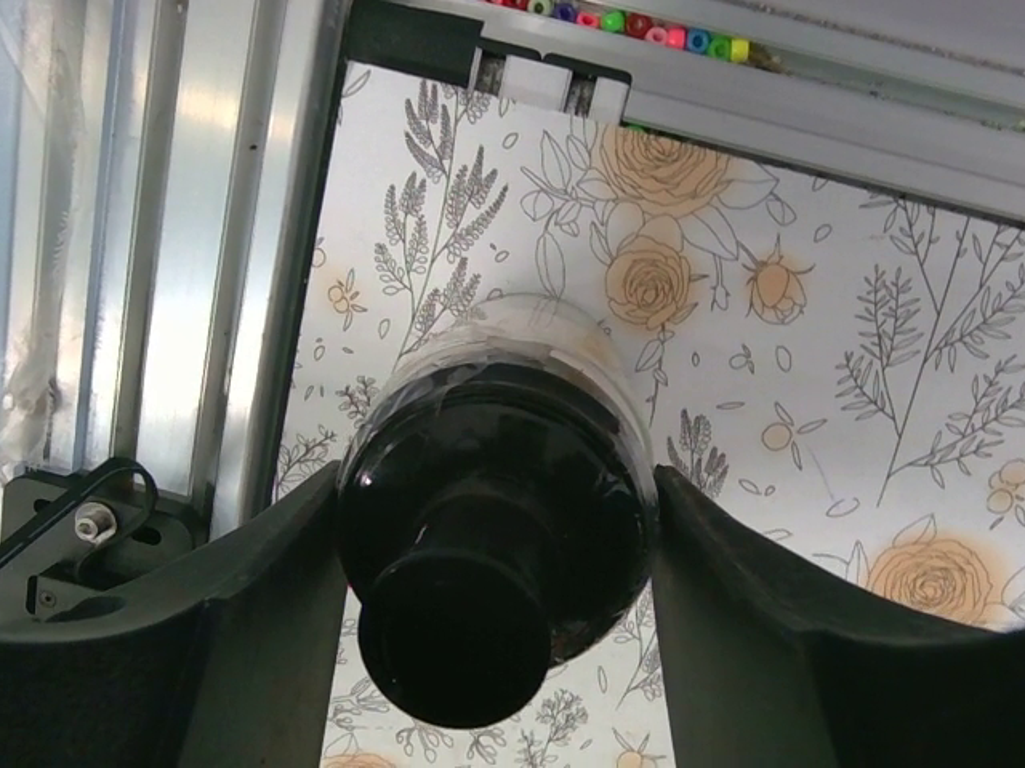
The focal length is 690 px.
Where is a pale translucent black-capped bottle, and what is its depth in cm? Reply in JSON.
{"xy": [495, 484], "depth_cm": 10.5}
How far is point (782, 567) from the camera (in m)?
0.09
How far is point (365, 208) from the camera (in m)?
0.21
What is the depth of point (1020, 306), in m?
0.21
